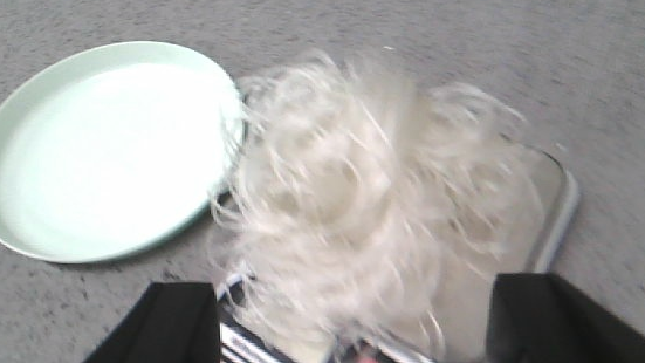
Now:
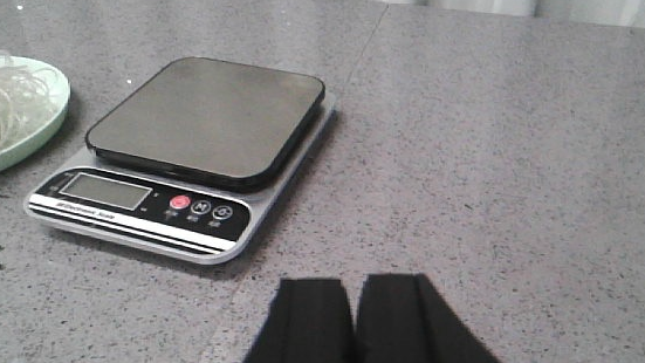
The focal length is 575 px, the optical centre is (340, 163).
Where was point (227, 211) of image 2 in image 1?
out of view
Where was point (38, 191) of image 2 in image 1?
hidden
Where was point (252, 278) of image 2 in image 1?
out of view
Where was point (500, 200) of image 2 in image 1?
out of view
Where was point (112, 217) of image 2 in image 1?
out of view
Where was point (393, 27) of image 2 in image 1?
out of view
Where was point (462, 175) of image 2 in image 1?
out of view
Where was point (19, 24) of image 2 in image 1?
out of view
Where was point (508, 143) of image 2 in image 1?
out of view
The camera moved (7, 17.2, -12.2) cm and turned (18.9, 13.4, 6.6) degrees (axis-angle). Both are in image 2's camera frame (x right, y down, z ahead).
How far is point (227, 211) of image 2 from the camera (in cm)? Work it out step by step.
Match in image 1: out of view, so can't triangulate
Depth ~ 35.7 cm
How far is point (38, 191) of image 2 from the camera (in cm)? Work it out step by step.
Match in image 1: hidden, so can't triangulate
Depth ~ 37.5 cm
